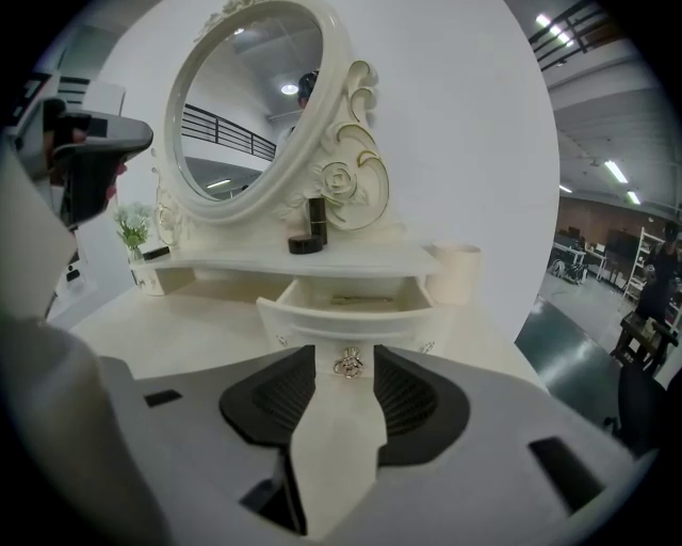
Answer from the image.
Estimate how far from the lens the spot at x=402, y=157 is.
23.8 centimeters
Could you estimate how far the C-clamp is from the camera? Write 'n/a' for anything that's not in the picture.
n/a
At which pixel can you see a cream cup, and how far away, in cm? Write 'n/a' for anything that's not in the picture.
x=455, y=276, 20.5 centimeters
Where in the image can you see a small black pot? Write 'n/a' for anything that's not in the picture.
x=308, y=244
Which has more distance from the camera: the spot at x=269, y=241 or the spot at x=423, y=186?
the spot at x=269, y=241
